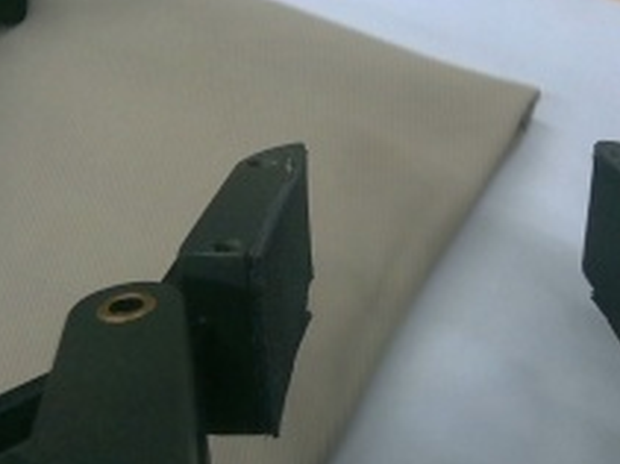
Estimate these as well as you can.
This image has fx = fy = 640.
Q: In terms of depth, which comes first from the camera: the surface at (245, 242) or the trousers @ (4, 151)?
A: the surface at (245, 242)
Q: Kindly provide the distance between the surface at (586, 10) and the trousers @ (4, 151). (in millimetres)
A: 147 millimetres
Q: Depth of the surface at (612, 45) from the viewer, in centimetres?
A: 13.7 centimetres
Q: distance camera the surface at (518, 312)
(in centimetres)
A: 11.6 centimetres
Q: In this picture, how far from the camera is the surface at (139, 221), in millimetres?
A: 145 millimetres
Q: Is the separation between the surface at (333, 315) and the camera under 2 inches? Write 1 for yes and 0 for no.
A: 0
